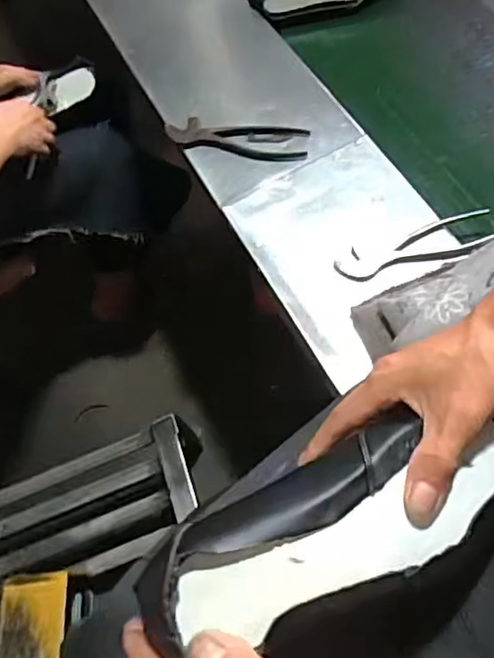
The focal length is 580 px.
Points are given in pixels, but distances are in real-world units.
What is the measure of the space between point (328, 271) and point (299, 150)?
18.8 centimetres

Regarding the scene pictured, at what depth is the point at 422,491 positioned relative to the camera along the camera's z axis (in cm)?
35.5

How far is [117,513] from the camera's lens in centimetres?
107.3

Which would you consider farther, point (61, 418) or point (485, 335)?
point (61, 418)

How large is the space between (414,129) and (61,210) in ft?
2.00

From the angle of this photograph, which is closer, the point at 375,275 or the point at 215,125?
the point at 375,275

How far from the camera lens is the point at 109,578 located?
1.02 metres

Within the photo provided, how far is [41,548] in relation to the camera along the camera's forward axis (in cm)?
106.1

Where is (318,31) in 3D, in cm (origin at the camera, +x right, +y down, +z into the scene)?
(12.1, -49.9, 89.8)

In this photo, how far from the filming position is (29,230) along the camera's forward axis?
1.00 metres

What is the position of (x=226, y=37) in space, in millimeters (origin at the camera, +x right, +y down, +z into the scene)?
(-32, -483, 896)

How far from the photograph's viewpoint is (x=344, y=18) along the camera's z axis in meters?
0.89

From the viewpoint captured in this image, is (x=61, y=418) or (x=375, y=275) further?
(x=61, y=418)

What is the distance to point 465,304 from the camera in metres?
0.58

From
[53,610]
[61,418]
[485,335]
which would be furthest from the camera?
[61,418]

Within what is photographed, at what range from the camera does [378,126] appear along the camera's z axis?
771mm

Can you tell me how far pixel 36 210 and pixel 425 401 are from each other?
812 millimetres

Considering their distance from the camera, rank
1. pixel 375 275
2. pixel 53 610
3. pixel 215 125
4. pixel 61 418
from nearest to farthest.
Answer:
pixel 375 275 < pixel 215 125 < pixel 53 610 < pixel 61 418

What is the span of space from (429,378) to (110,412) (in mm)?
1131

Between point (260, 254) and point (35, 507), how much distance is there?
0.67m

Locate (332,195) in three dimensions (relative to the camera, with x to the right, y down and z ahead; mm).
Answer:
(112, -175, 717)

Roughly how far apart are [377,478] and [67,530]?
2.751 feet

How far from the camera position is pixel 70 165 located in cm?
97.7
